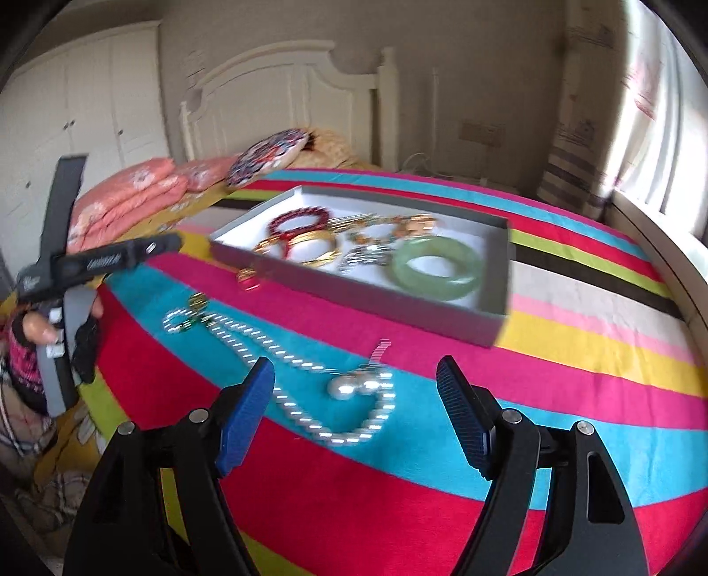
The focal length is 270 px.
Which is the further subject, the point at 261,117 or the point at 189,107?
the point at 189,107

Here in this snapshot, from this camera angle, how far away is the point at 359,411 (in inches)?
5.84

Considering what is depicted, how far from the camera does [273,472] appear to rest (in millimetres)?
119

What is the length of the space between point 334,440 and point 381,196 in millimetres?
287

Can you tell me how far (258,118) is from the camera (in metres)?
1.205

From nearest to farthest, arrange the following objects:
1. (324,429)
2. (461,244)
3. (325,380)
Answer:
(324,429) < (325,380) < (461,244)

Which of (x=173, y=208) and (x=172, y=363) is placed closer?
(x=172, y=363)

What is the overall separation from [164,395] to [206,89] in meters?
1.881

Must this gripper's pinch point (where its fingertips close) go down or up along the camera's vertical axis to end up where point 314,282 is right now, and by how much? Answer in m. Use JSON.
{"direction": "up", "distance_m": 0.045}

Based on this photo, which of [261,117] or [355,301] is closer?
[355,301]

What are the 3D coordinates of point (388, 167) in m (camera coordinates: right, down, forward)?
(0.142, -0.556, 1.112)

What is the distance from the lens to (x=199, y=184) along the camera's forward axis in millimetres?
1129

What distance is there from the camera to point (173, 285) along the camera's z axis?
0.257 m

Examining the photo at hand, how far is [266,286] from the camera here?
0.244 m

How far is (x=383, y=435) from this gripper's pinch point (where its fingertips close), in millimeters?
45

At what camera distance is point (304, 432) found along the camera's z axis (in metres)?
0.139

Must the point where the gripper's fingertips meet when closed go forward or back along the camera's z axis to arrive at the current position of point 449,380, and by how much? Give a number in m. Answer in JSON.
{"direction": "back", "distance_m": 0.033}

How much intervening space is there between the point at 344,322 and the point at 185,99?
7.194ft

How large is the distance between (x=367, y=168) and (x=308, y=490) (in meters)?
1.149

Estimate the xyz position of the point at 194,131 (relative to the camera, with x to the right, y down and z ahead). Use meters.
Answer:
(-1.148, -1.146, 1.430)

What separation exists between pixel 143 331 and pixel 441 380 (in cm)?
25.9

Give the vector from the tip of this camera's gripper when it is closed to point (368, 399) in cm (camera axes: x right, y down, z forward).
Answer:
(0.6, 2.7, 2.5)

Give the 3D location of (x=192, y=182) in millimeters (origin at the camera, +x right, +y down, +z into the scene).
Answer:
(-837, -568, 1135)

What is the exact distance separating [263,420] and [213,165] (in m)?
1.514

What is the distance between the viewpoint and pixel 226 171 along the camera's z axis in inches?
49.25

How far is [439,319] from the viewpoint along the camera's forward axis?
18.0 centimetres

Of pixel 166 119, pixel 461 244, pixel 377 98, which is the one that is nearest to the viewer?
pixel 461 244
